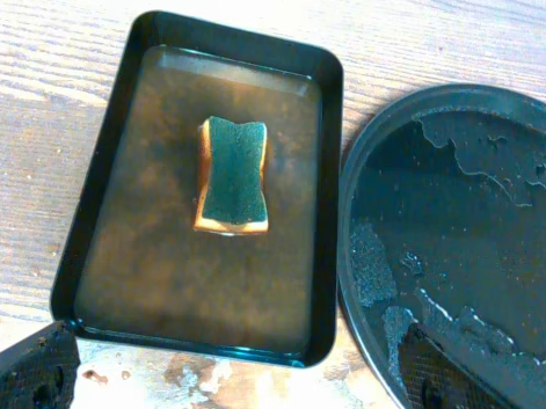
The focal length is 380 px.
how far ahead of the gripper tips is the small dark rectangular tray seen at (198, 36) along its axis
29.5 cm along the approach axis.
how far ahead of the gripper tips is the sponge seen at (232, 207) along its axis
18.1 cm along the approach axis.
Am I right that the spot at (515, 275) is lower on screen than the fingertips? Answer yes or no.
No.
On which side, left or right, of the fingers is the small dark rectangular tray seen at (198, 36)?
Left!
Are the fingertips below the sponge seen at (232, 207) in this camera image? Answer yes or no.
Yes.
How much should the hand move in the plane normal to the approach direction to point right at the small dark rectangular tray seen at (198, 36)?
It's 3.6 cm to the left and 6.3 cm up in the gripper's frame.
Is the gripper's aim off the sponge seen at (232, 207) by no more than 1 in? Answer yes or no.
No.
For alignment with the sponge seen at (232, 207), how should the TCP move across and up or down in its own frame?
Aligning the claw with the sponge seen at (232, 207) in the gripper's frame takes 0.5 cm to the left and 5.0 cm down.
